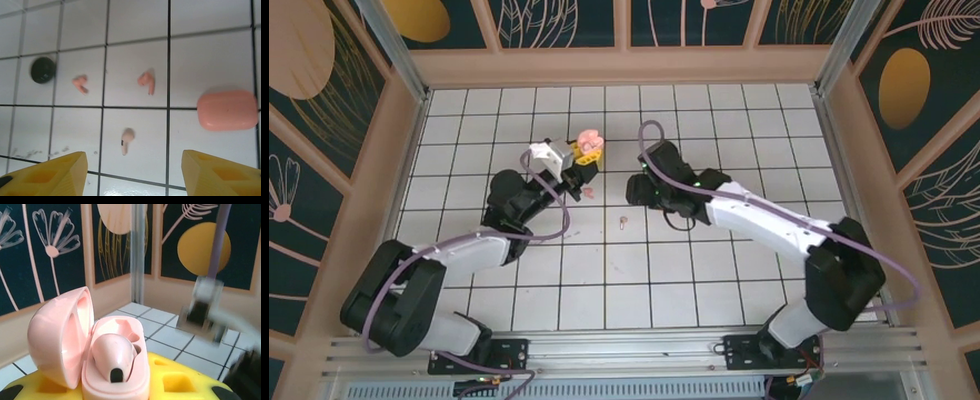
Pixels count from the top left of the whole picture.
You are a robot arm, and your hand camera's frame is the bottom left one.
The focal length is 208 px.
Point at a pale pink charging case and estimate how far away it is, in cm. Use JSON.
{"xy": [115, 394], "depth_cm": 5.7}
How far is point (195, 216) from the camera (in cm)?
69.1
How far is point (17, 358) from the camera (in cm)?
52.7
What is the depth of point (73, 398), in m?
0.060
